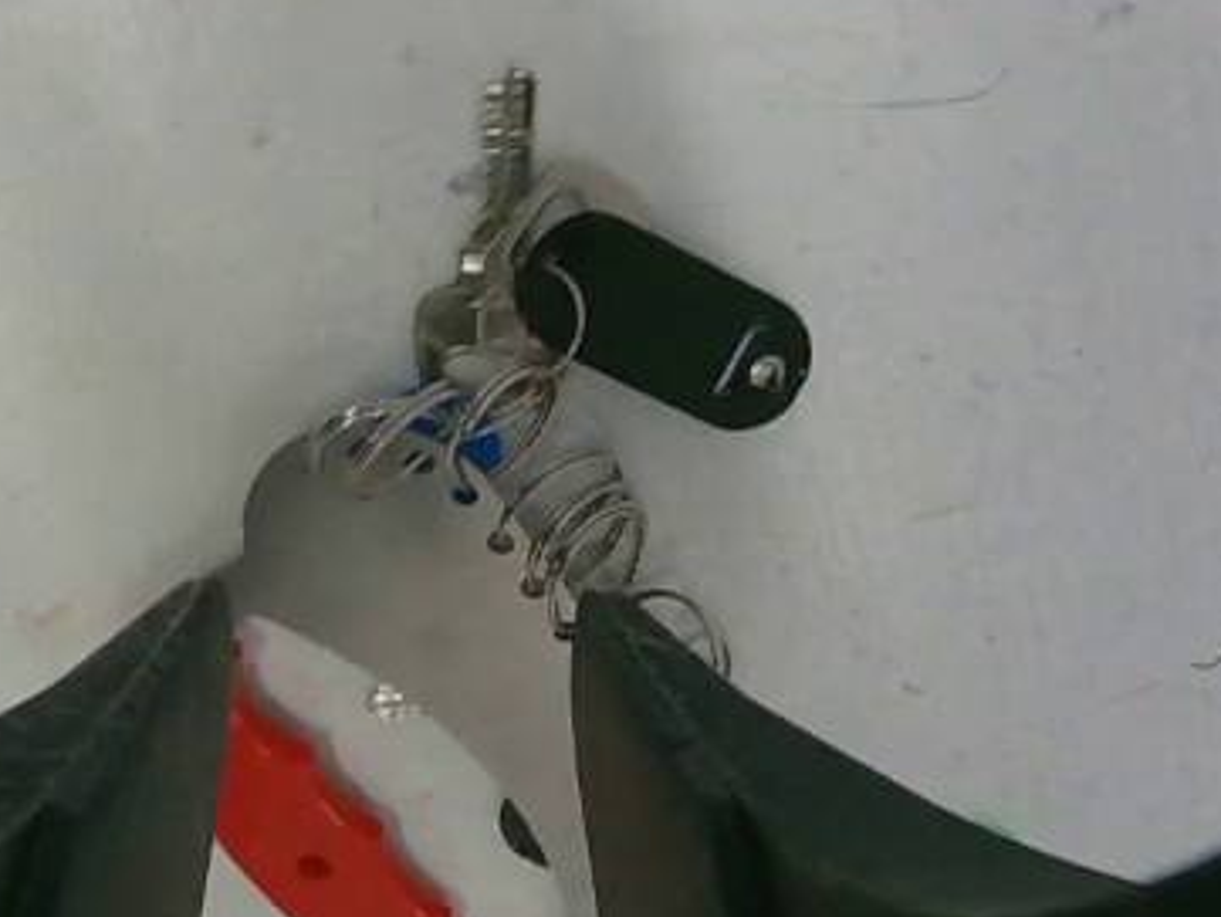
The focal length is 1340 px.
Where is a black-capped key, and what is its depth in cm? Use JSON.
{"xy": [691, 336], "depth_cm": 20.1}
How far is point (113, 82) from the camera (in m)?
0.195
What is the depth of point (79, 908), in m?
0.080
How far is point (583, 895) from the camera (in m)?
0.260
